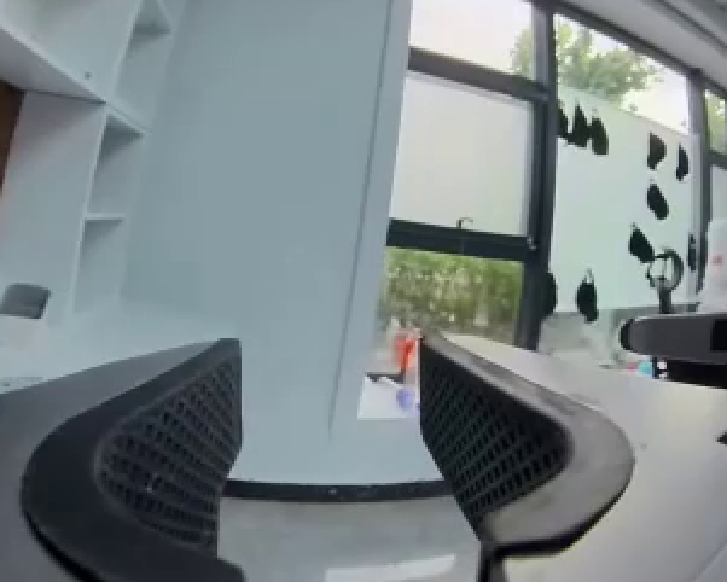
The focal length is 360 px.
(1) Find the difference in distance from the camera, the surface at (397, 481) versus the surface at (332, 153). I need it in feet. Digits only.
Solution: 1.1
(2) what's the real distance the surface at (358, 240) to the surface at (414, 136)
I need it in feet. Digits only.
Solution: 2.1
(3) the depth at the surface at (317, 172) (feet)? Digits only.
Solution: 3.9
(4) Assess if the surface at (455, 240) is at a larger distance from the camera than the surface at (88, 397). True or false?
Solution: true
